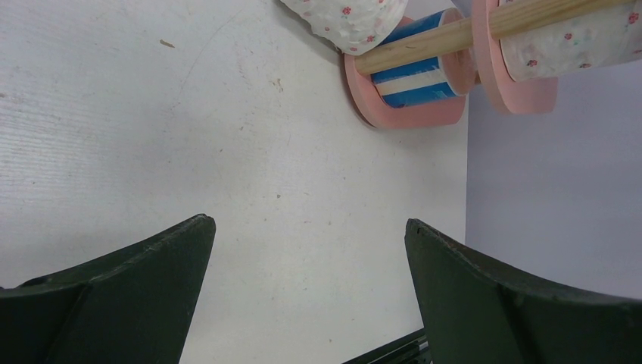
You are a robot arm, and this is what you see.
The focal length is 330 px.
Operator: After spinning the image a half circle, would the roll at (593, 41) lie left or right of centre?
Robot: left
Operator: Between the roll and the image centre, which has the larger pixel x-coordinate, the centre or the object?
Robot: the object
